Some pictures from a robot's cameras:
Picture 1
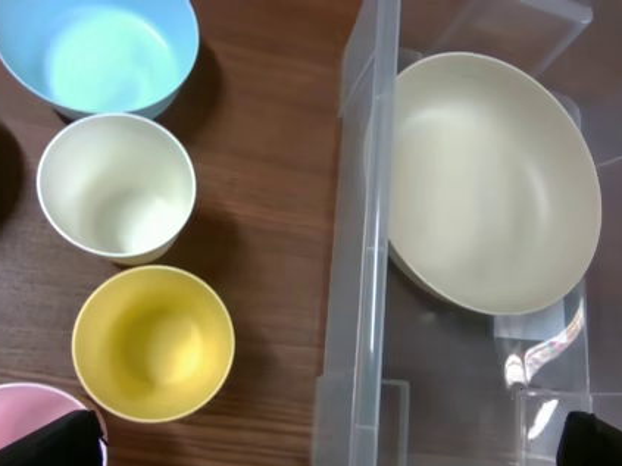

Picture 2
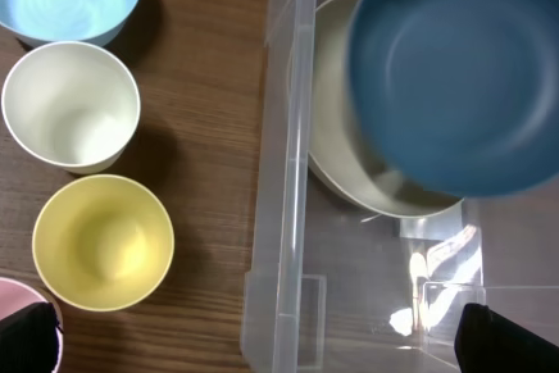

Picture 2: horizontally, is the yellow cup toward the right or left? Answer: left
